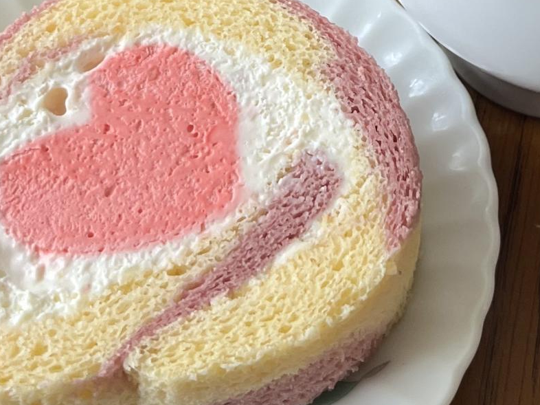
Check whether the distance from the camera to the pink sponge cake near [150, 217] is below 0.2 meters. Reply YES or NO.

NO

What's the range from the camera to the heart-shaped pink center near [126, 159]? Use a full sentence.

The z-distance from the camera to the heart-shaped pink center near [126, 159] is 0.313 meters.

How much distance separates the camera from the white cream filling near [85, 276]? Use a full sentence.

Measured from the camera, the white cream filling near [85, 276] is 0.299 meters away.

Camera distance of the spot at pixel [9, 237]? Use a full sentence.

The z-distance from the camera to the spot at pixel [9, 237] is 0.303 meters.

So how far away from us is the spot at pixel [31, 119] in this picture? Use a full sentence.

Looking through the camera, the spot at pixel [31, 119] is about 0.314 meters away.

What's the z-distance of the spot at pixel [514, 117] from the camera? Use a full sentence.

In camera coordinates, the spot at pixel [514, 117] has a depth of 0.352 meters.

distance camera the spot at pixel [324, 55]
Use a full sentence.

The image puts the spot at pixel [324, 55] at a depth of 0.324 meters.

